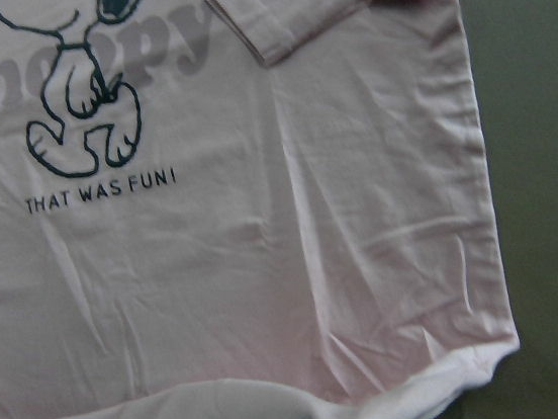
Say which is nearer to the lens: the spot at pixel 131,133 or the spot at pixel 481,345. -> spot at pixel 481,345
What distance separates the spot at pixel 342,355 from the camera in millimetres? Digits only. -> 277
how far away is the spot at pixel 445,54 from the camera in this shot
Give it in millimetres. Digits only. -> 268
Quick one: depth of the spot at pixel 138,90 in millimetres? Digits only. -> 310
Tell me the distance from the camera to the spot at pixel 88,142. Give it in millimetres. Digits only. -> 314
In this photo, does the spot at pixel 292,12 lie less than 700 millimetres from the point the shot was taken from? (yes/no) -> Yes
